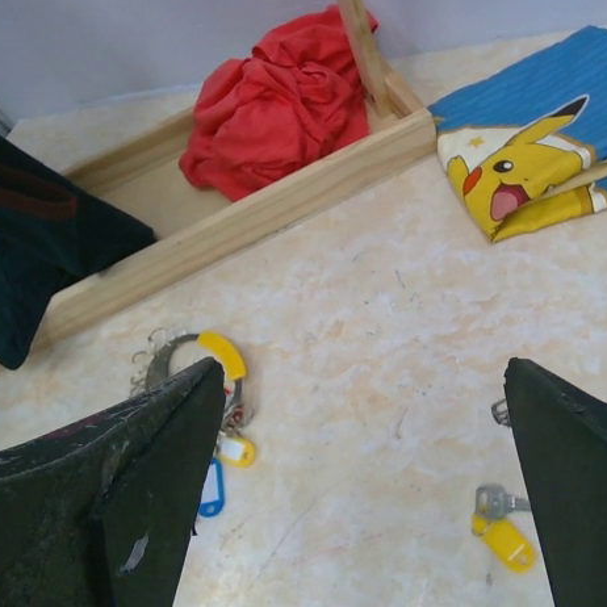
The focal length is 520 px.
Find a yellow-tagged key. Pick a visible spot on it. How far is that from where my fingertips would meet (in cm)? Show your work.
Where the fingertips would meet: at (368, 365), depth ≈ 14.9 cm
Yellow-tagged key: at (510, 547), depth ≈ 34.0 cm
Forward = object depth - fingertip depth = 34.0 - 14.9 = 19.1 cm
Right of the fingertips ≈ 9.0 cm
Down from the fingertips ≈ 14.7 cm
Straight-line distance = √(forward² + right² + down²) = √(19.1² + 9.0² + 14.7²) = 25.7 cm
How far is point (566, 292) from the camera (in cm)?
43.8
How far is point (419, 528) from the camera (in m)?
0.364
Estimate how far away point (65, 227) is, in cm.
44.4
